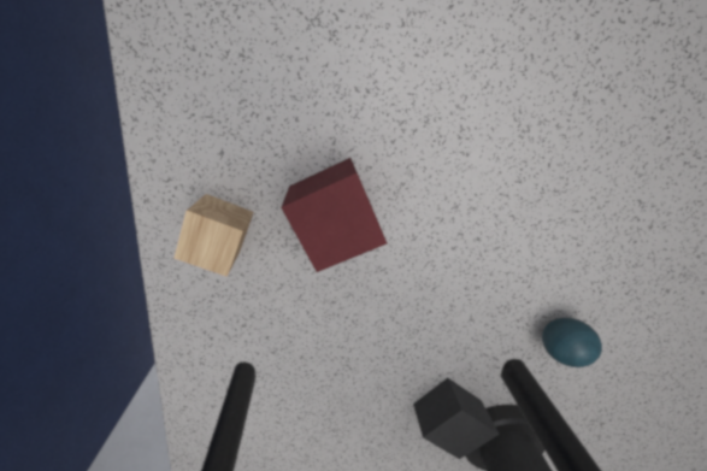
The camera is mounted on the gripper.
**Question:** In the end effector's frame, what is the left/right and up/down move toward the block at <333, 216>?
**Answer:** Left: 0.012 metres; up: 0.007 metres.

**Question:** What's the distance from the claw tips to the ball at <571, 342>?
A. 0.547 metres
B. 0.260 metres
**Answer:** B

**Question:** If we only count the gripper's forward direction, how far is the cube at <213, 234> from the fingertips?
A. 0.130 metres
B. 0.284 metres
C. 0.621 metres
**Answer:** A

